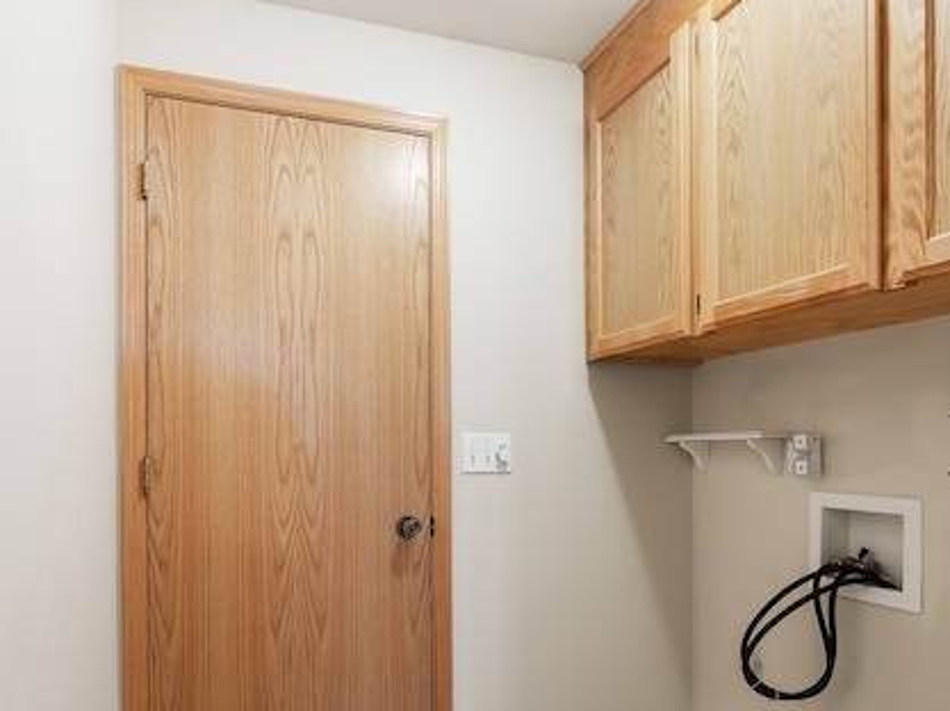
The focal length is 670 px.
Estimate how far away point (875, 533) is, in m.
1.682
